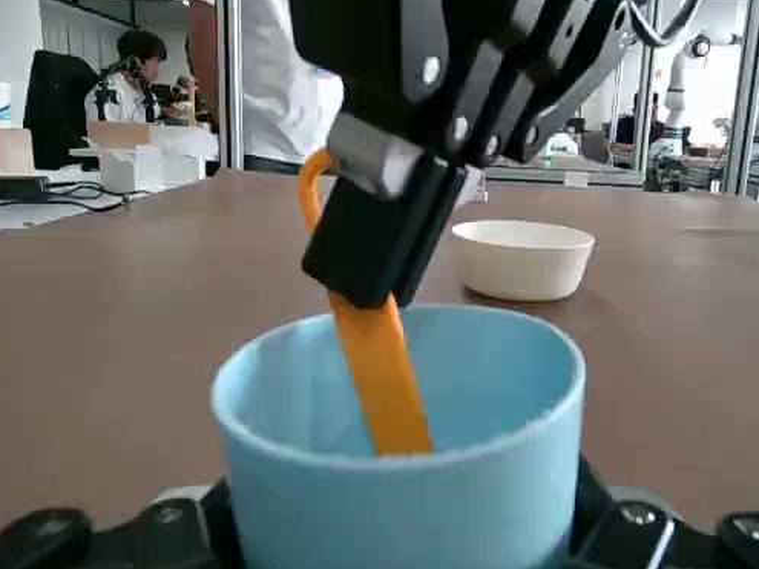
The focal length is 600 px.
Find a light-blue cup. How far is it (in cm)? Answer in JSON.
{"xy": [405, 485], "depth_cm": 8.6}
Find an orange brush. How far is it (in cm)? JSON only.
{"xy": [377, 370], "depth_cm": 13.8}
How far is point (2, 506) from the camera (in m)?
0.200
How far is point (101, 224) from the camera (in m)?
0.688
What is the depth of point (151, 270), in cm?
50.1
